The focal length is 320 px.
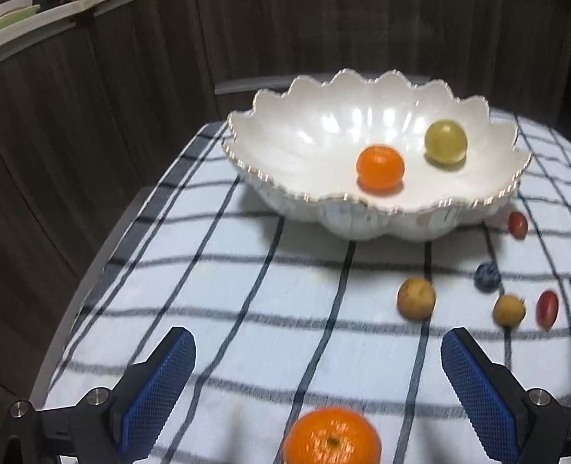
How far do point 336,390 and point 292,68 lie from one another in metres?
0.778

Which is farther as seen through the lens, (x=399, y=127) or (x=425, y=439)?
(x=399, y=127)

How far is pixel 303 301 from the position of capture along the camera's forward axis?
216 mm

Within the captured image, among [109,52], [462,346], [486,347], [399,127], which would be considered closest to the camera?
[462,346]

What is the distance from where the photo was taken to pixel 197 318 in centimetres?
21.4

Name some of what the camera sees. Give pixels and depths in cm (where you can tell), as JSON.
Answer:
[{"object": "green grape", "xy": [445, 141], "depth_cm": 28.1}, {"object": "white scalloped bowl", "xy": [269, 178]}, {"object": "mandarin", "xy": [332, 449], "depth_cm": 11.3}]

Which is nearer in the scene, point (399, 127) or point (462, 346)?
point (462, 346)

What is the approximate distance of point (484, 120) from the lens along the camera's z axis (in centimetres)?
28.3

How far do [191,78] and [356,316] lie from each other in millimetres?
834

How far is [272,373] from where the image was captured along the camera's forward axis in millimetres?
179

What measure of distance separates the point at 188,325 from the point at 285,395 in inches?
3.36

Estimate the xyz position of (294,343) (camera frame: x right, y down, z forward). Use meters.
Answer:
(0.005, 0.070, 0.193)

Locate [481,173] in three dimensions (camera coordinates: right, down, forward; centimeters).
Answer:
(19.0, -5.9, 26.8)

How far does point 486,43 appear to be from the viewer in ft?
1.911

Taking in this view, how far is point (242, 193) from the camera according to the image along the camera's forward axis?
315mm

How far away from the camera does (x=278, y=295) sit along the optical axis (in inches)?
8.78

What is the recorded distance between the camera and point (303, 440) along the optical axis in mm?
120

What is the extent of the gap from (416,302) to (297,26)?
0.733 m
